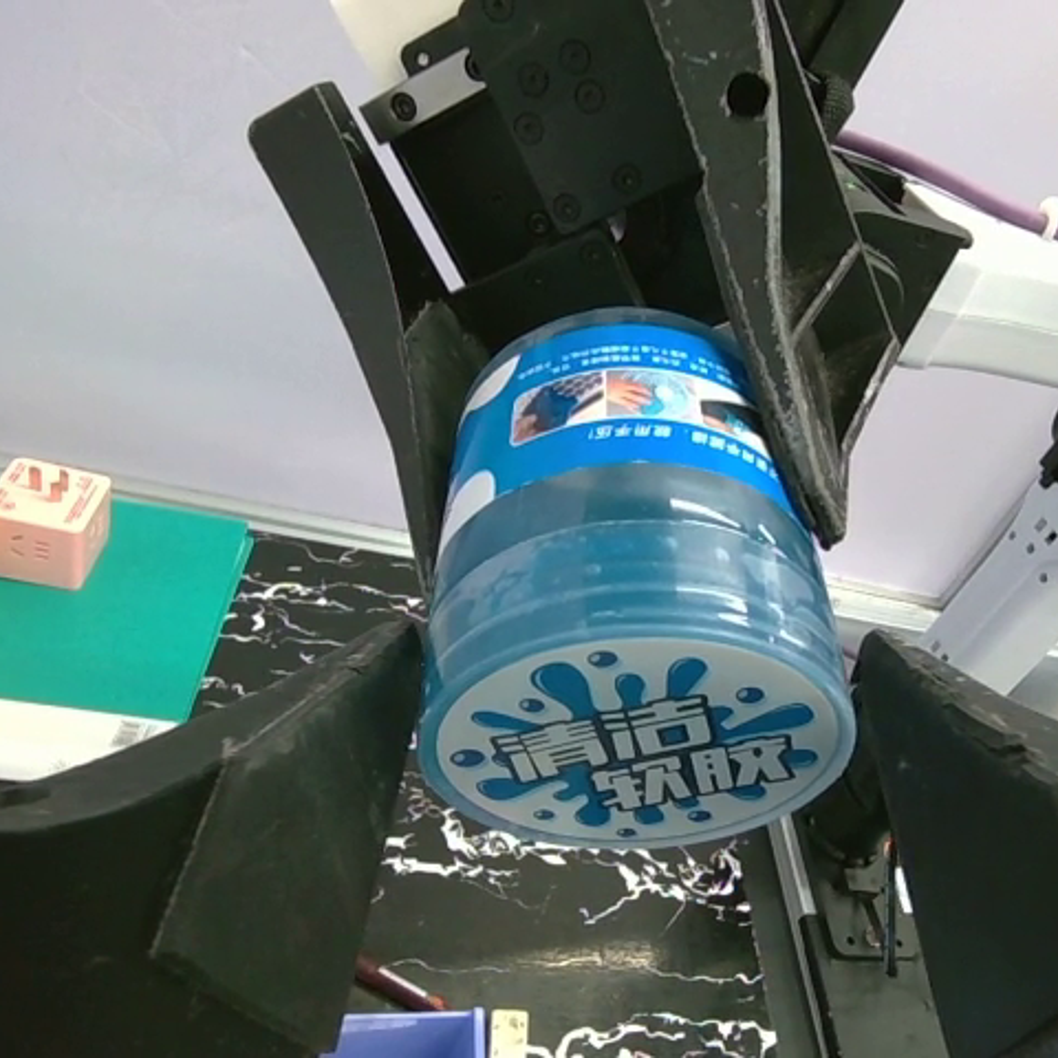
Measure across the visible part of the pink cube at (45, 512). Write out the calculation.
Real span ≈ 7.9 cm
Edges: (33, 582), (54, 467)
Span in the image = √((54 − 33)² + (582 − 467)²) = 117 px
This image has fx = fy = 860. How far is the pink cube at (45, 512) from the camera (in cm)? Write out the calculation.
Depth = focal length × real span / span in the image = 860 × 7.9 / 117 = 58.1 cm
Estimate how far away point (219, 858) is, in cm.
8.2
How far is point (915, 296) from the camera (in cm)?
29.8
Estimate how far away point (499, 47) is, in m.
0.175
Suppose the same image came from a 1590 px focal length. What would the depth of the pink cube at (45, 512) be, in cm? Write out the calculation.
Depth = focal length × real span / span in the image = 1590 × 7.9 / 117 = 107.4 cm
